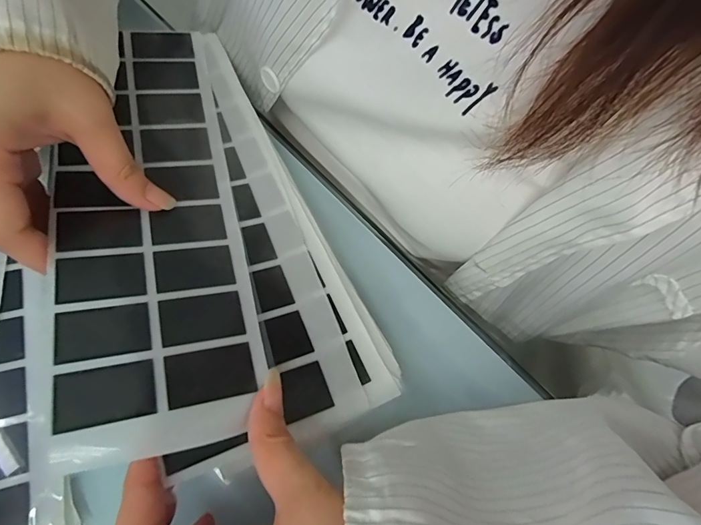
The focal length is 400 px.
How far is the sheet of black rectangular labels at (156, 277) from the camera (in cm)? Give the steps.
Edges: (162, 34), (156, 455)
Physical size: about 23.6 cm
Apparent size = sqrt((162 - 156)^2 + (455 - 34)^2) = 421 px
Depth = focal length * physical size / apparent size = 400 * 23.6 / 421 = 22.4 cm
